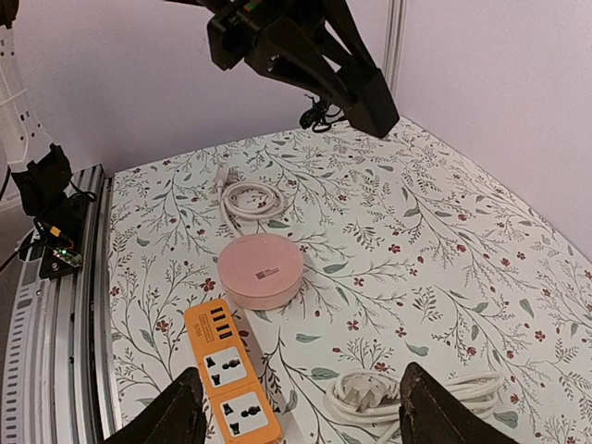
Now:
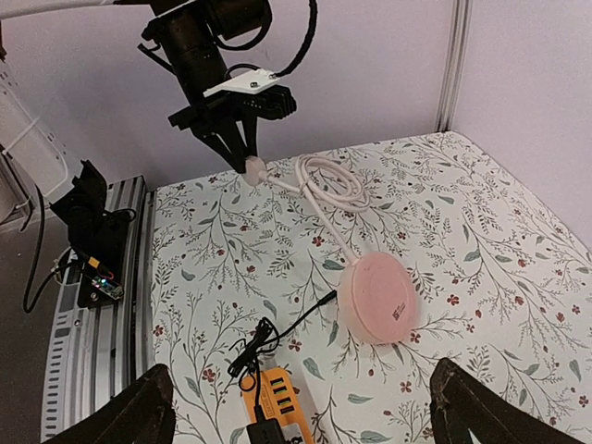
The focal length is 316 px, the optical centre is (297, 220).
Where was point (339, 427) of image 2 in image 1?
[289, 366]
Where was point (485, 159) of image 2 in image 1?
[425, 135]
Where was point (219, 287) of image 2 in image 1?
[172, 249]
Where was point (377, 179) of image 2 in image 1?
[320, 154]
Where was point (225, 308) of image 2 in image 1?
[177, 266]
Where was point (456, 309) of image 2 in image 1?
[398, 256]
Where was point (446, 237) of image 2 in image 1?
[385, 197]
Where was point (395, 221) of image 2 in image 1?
[336, 186]
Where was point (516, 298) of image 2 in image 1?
[458, 246]
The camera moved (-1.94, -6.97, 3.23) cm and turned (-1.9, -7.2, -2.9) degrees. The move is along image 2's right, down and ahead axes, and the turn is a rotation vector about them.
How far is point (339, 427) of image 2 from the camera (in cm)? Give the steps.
In image 1: (289, 366)
Lens distortion: too large to triangulate
Estimated depth ≈ 26.7 cm
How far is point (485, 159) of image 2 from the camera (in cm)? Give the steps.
In image 1: (425, 135)
Lens distortion: too large to triangulate
Estimated depth ≈ 60.3 cm
